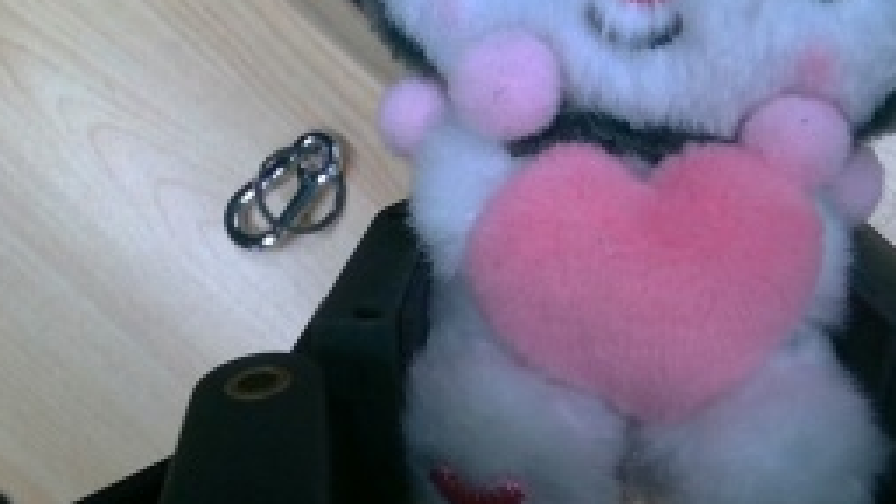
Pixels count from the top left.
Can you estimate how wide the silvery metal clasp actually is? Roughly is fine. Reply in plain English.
Around 1 inch, I'd say.
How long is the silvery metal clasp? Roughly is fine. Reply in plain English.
About 2 inches, I think.
